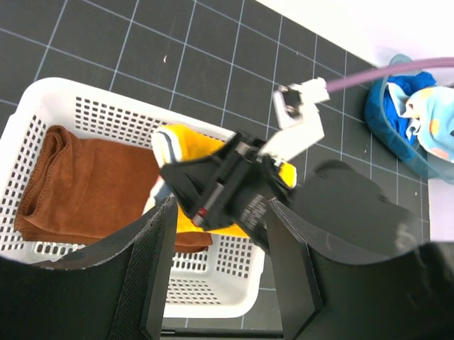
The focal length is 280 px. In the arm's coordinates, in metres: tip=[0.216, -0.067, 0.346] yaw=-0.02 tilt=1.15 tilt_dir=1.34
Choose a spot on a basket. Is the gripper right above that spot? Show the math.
Basket: pixel (213, 283)
Where the gripper would land: (136, 225)
Offset right in the picture ≈ 0.120 m
Offset up in the picture ≈ -0.091 m
Picture right, in the arm's axes = (cos(yaw), sin(yaw)) = (cos(-0.02), sin(-0.02)) = (1.000, -0.020)
Picture up, in the arm's axes = (-sin(yaw), cos(yaw)) = (0.020, 1.000)
Move = offset right × picture right + offset up × picture up = 0.120 × (1.000, -0.020) + (-0.091) × (0.020, 1.000) = (0.118, -0.093) m
New position = tip + move = (0.216, -0.067) + (0.118, -0.093) = (0.334, -0.160) m
Length of the move = √(0.118² + (-0.093)²) = 0.150 m
Lined up (within 0.02 m)? 0.150 ≥ 0.02, so no
